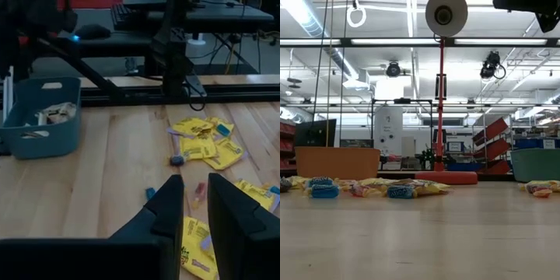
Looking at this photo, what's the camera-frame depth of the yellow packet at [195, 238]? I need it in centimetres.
33.7 centimeters
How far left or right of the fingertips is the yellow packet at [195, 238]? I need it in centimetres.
Right 2.9 centimeters
